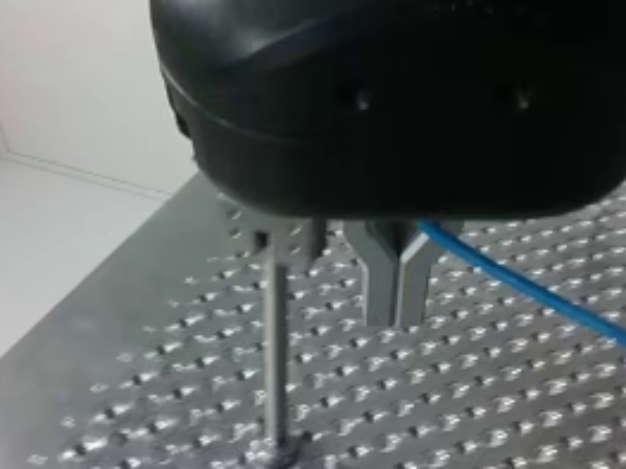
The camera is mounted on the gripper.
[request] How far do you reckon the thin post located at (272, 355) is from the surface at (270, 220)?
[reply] 6.5 centimetres.
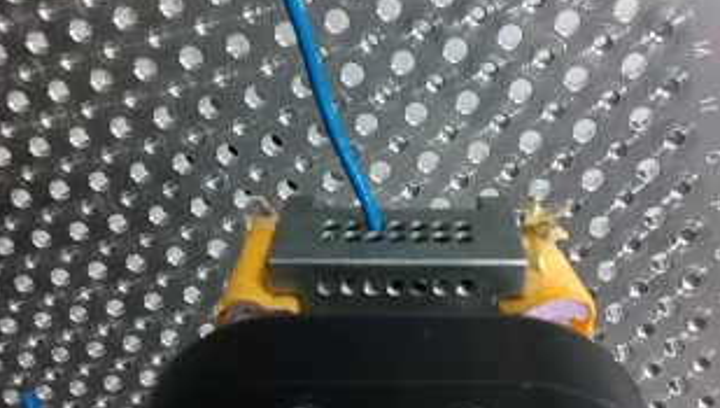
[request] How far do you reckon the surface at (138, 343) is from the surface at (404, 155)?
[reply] 16.6 centimetres.
